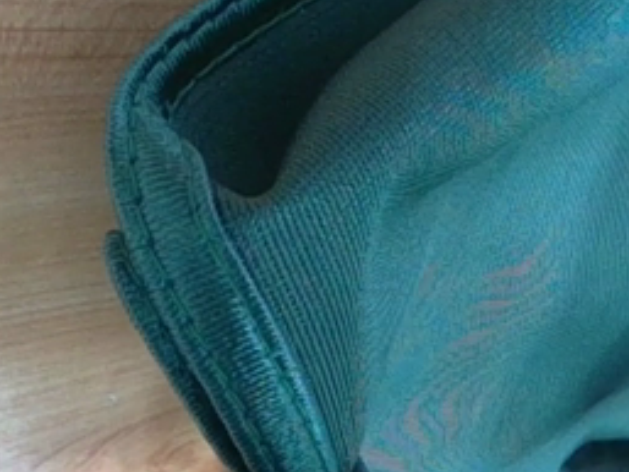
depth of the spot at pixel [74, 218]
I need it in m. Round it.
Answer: 0.12 m
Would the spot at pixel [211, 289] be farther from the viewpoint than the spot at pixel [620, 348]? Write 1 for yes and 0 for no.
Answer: 0
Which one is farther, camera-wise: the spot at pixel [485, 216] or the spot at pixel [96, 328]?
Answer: the spot at pixel [485, 216]
